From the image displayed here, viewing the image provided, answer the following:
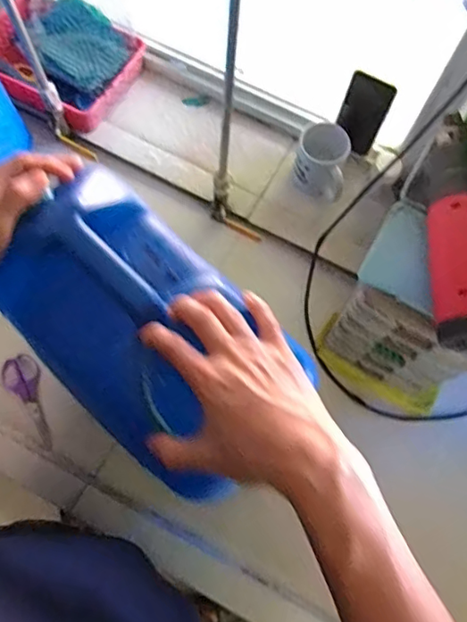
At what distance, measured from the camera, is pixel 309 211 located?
92.8 centimetres

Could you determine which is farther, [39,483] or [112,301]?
[39,483]

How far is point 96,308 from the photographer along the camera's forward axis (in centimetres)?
47.0

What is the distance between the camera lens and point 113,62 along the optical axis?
3.144 feet

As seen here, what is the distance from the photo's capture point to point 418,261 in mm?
576

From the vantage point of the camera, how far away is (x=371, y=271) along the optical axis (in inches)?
23.50

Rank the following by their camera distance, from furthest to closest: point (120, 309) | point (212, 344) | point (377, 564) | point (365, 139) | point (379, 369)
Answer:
1. point (365, 139)
2. point (379, 369)
3. point (120, 309)
4. point (212, 344)
5. point (377, 564)

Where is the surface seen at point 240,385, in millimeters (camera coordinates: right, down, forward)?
(5, 50, 362)

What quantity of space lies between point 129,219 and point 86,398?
0.579ft

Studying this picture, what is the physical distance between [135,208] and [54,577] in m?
0.322

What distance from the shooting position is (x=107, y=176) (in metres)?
0.515

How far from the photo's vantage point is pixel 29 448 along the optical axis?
2.580 ft

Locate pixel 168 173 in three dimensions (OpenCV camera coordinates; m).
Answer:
(-0.112, -0.238, 0.919)

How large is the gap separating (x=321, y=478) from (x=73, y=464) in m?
0.570

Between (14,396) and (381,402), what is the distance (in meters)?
0.565

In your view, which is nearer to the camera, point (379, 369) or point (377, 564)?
point (377, 564)

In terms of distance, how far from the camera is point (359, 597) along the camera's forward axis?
0.311 m

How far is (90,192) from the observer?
0.481m

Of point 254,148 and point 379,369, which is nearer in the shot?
point 379,369

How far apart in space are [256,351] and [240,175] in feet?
1.936

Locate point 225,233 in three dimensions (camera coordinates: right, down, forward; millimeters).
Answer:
(-14, -135, 928)

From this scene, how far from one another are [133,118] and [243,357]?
0.819 meters

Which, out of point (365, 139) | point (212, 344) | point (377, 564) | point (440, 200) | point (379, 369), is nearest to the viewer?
point (377, 564)
